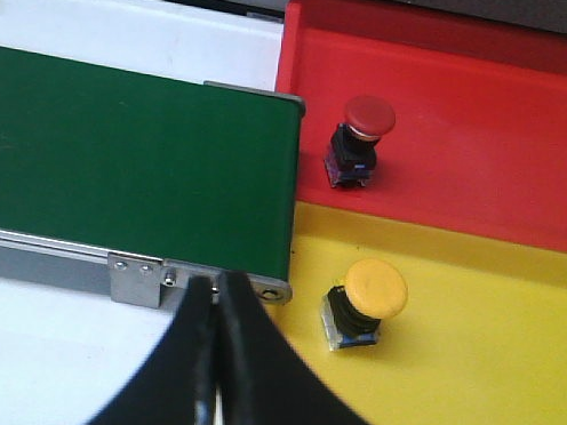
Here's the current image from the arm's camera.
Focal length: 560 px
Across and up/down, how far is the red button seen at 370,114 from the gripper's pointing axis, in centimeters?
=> right: 10.8 cm, then down: 3.9 cm
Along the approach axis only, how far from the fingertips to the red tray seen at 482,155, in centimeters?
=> 37.4 cm
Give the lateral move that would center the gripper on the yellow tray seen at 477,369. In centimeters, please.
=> right: 17.3 cm
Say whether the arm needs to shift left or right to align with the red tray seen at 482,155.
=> right
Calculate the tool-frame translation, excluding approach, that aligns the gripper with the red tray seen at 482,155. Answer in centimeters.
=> right: 22.9 cm, then down: 9.7 cm
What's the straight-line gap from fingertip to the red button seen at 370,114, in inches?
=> 12.7 in
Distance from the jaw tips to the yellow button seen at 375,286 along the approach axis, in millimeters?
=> 193 mm
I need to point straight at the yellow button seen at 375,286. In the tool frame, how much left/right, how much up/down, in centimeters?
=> right: 9.1 cm, then down: 11.5 cm
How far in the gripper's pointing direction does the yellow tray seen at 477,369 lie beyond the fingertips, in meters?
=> 0.217 m
